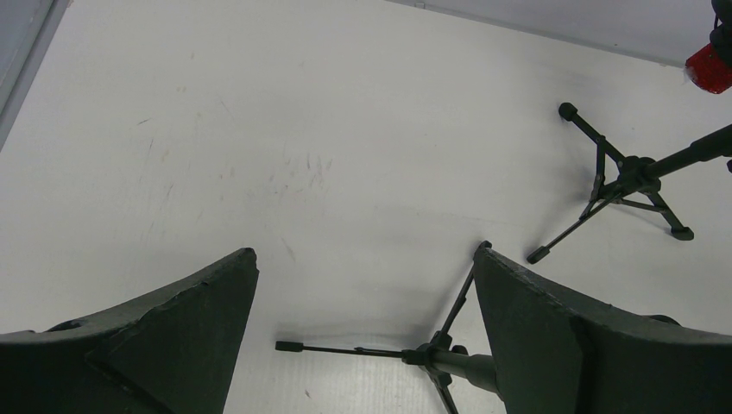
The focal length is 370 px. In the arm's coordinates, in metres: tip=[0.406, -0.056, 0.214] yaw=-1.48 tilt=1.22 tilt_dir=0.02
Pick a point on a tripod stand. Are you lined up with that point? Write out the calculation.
Tripod stand: at (641, 170)
Going straight down, the gripper lands at: (331, 303)
Offset right in the picture ≈ 0.272 m
Offset up in the picture ≈ 0.115 m
Picture right, in the arm's axes = (cos(yaw), sin(yaw)) = (cos(-1.48), sin(-1.48)) = (0.091, -0.996)
Picture up, in the arm's axes = (-sin(yaw), cos(yaw)) = (0.996, 0.091)
Move = offset right · picture right + offset up · picture up = 0.272 · (0.091, -0.996) + 0.115 · (0.996, 0.091) = (0.139, -0.260) m
Target = tip + move = (0.406, -0.056) + (0.139, -0.260) = (0.545, -0.316) m
Length of the move = √(0.139² + (-0.260)²) = 0.295 m
Lined up (within 0.02 m)? 0.295 ≥ 0.02, so no
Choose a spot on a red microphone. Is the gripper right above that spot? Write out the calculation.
Red microphone: at (709, 62)
Going straight down, the gripper lands at: (331, 303)
Offset right in the picture ≈ 0.279 m
Offset up in the picture ≈ 0.175 m
Picture right, in the arm's axes = (cos(yaw), sin(yaw)) = (cos(-1.48), sin(-1.48)) = (0.091, -0.996)
Picture up, in the arm's axes = (-sin(yaw), cos(yaw)) = (0.996, 0.091)
Move = offset right · picture right + offset up · picture up = 0.279 · (0.091, -0.996) + 0.175 · (0.996, 0.091) = (0.200, -0.262) m
Target = tip + move = (0.406, -0.056) + (0.200, -0.262) = (0.606, -0.318) m
Length of the move = √(0.200² + (-0.262)²) = 0.330 m
Lined up (within 0.02 m)? 0.330 ≥ 0.02, so no
